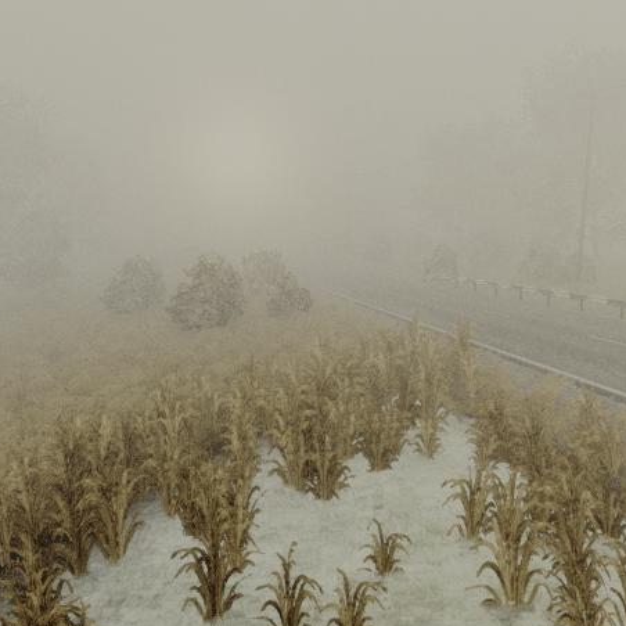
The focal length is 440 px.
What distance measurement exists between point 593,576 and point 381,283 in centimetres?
2868

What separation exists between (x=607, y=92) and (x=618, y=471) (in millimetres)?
31992

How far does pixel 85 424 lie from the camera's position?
382 inches

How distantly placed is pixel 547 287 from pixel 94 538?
91.0 feet

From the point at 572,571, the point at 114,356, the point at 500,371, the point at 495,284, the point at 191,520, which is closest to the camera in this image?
the point at 572,571

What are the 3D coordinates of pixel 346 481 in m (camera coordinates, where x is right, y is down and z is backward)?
(0.77, 3.59, -10.05)

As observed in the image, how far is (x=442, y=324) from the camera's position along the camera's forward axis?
65.9 feet

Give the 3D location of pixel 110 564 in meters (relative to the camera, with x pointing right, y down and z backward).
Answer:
(-3.36, 4.13, -8.07)

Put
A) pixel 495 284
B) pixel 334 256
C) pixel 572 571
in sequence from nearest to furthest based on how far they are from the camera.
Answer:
1. pixel 572 571
2. pixel 495 284
3. pixel 334 256

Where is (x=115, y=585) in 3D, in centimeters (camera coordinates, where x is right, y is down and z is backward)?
(-309, 424, -766)

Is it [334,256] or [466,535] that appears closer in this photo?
[466,535]

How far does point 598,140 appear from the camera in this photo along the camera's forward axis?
111ft

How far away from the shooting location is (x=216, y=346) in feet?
64.2

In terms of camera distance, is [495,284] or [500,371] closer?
[500,371]

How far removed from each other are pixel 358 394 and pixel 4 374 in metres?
13.2

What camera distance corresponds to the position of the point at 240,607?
722 centimetres

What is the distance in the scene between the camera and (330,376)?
11.8m

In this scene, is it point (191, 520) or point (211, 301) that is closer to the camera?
point (191, 520)

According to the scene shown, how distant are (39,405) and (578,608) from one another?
47.4 feet

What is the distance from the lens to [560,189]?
105 feet
